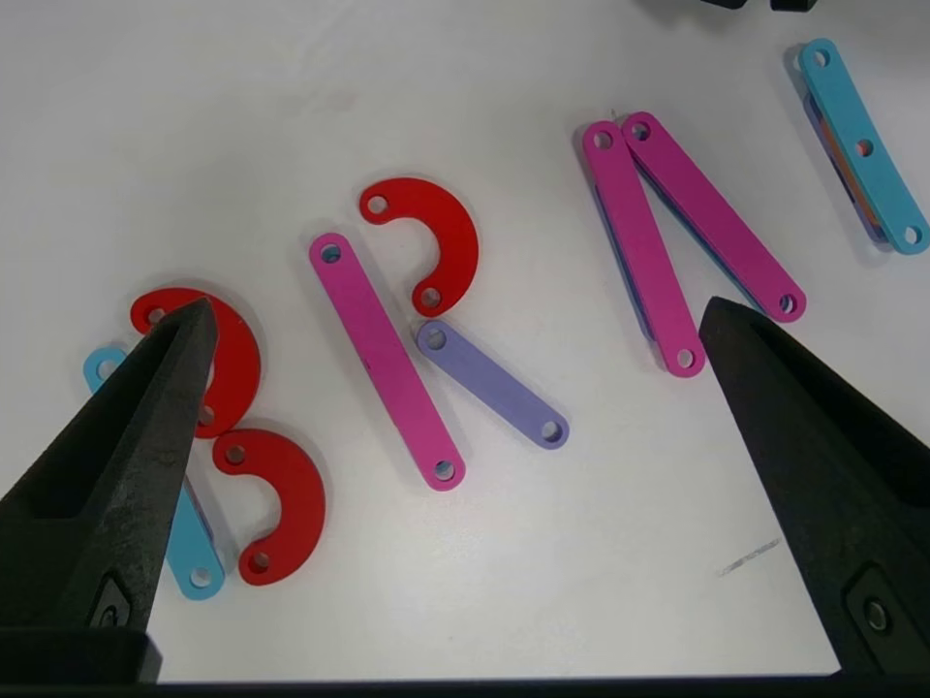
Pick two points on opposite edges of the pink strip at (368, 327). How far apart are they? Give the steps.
Physical size ≈ 13.2 cm
Endpoints: (320, 235), (452, 488)
Size in the image = √((452 − 320)² + (488 − 235)²) = 285 px
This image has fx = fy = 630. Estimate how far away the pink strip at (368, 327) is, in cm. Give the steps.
Depth = focal length × physical size / size in the image = 630 × 13.2 / 285 = 29.2 cm
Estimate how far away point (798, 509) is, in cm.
9.3
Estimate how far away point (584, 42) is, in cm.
31.2
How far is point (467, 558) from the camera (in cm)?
29.9
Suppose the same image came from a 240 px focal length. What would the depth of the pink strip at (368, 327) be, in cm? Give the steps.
Depth = focal length × physical size / size in the image = 240 × 13.2 / 285 = 11.1 cm
